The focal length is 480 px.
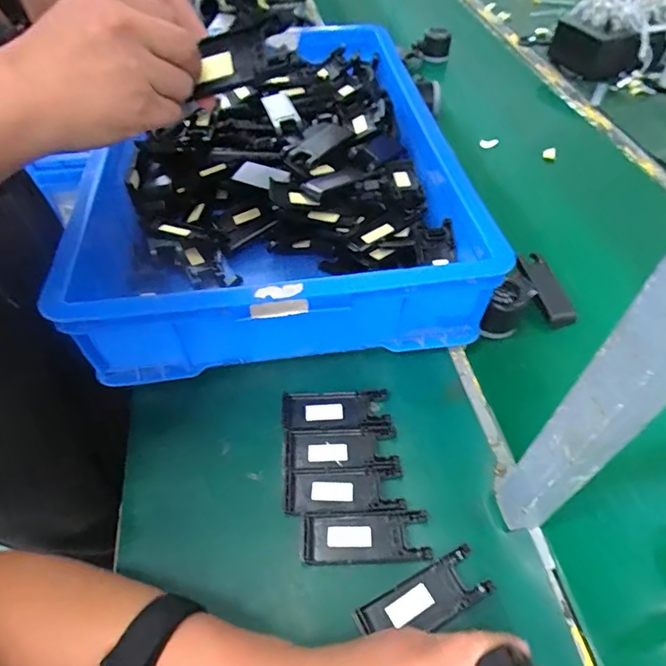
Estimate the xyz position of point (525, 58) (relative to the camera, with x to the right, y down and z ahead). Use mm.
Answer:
(433, -619, 1071)

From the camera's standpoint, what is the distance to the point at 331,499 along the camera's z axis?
1.361 ft

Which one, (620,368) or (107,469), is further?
(107,469)

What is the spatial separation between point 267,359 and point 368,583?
240mm

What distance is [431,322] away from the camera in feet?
1.632

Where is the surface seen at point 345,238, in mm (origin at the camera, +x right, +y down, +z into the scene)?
(15, -114, 572)

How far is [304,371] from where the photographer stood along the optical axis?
0.498 meters

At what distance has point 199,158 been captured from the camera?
2.191 ft

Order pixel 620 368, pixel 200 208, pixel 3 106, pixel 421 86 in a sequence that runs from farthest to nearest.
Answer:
1. pixel 421 86
2. pixel 200 208
3. pixel 3 106
4. pixel 620 368

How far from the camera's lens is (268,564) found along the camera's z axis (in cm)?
37.7

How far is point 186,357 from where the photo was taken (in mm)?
480

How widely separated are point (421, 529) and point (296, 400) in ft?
0.548

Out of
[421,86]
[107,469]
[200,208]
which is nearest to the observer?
[107,469]

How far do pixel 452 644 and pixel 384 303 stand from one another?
0.275 m

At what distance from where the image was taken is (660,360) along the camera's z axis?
0.210 meters

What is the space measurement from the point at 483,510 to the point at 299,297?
243mm

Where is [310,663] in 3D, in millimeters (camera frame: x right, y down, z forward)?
(-12, 175, 251)

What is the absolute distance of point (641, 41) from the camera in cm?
92.7

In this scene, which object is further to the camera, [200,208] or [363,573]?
[200,208]

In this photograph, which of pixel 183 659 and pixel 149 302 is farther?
pixel 149 302

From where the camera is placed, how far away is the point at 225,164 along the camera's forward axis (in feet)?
2.157

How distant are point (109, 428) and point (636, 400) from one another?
1.884 ft

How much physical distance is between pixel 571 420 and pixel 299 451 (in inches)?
9.55
